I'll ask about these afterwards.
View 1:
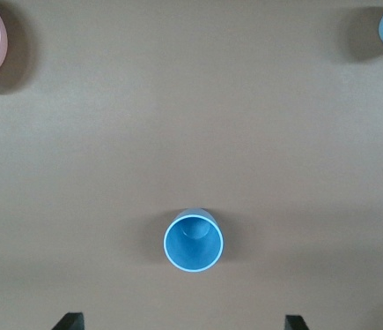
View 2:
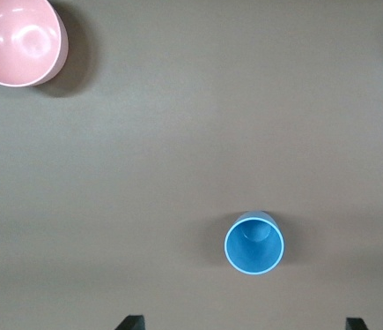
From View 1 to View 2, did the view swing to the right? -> no
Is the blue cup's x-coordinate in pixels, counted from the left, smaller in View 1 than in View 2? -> yes
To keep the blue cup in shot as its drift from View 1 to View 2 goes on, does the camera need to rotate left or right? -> right
